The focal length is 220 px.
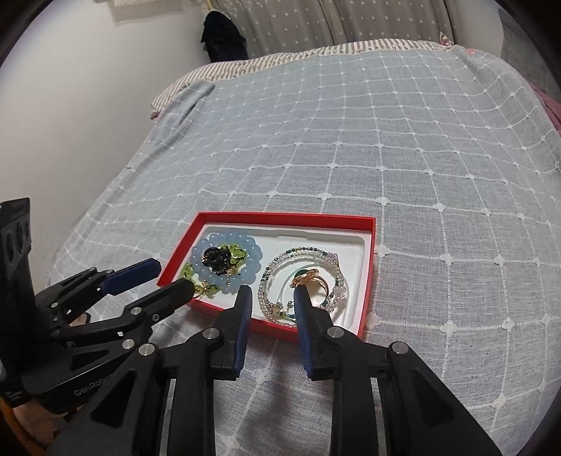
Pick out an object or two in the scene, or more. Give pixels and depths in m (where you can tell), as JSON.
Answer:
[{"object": "coiled small-bead bracelet", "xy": [270, 280]}, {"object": "green stone", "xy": [299, 272], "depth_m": 0.175}, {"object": "white wall", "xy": [70, 105]}, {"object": "pale blue bead bracelet", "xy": [255, 254]}, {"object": "red box", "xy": [368, 276], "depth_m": 0.140}]

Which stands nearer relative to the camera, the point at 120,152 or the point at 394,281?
the point at 394,281

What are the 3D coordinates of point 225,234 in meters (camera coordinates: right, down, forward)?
(-0.051, -0.004, 0.222)

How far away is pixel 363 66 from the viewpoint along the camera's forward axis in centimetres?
45.3

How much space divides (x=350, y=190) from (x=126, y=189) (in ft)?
2.22

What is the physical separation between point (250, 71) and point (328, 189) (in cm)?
78.5

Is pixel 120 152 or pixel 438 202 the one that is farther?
pixel 120 152

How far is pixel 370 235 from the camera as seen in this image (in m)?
0.16

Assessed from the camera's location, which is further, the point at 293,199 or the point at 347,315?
the point at 293,199

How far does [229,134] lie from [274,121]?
12.9 cm

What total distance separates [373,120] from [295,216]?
346 millimetres

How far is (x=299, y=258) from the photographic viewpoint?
0.18m

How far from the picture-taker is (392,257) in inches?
7.56

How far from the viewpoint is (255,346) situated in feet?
0.58

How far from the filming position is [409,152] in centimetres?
28.5

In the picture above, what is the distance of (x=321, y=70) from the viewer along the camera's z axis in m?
0.51

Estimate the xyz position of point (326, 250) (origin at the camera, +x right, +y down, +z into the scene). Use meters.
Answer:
(0.044, 0.011, 0.177)

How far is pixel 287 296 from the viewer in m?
0.17
